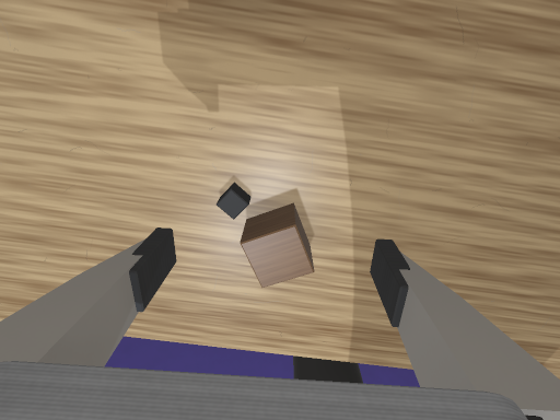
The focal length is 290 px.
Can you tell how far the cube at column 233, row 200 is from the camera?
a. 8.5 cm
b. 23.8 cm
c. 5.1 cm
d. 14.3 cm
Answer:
b
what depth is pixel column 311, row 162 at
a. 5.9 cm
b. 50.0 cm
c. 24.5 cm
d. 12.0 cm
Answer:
c
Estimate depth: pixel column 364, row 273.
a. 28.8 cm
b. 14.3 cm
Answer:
a
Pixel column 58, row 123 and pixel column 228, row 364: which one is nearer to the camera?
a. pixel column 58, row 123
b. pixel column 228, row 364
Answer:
a
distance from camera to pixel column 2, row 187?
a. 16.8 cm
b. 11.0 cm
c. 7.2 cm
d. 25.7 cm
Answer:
d
